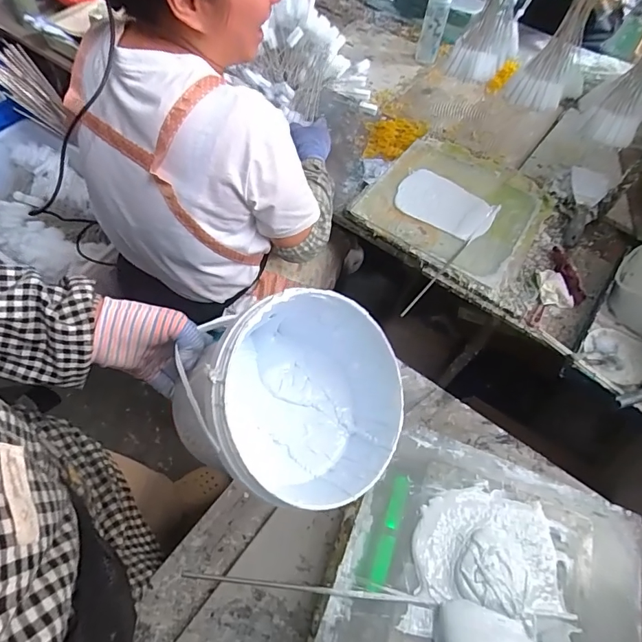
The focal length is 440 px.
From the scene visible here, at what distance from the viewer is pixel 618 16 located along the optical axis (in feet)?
4.229

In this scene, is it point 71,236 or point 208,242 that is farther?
point 71,236

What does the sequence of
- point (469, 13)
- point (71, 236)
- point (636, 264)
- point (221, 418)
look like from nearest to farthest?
1. point (221, 418)
2. point (636, 264)
3. point (71, 236)
4. point (469, 13)

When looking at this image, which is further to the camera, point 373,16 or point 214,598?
point 373,16

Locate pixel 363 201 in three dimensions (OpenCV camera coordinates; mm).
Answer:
(93, -263, 962)

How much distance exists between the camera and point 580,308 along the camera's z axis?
86.1cm

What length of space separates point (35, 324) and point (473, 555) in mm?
520

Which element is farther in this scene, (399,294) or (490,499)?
(399,294)

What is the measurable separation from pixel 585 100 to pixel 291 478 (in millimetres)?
880

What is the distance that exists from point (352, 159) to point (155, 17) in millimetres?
615

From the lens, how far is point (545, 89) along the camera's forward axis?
2.742 ft

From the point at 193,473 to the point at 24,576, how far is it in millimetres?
1021

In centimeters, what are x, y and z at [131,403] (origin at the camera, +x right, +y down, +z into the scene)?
(-61.1, 26.5, 140.8)

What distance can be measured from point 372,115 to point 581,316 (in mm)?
713

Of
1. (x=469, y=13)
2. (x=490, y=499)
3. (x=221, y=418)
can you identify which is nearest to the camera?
(x=221, y=418)

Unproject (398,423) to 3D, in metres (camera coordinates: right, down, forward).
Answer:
(0.081, 0.107, 0.459)

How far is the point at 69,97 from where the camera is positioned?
64.5cm

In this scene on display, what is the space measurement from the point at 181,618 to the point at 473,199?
94.1 cm

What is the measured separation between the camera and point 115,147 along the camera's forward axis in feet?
2.059

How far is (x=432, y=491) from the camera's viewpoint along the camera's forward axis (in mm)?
553

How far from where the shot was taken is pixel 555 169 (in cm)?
104.2

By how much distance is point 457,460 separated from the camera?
576 millimetres

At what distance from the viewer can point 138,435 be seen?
134.6cm
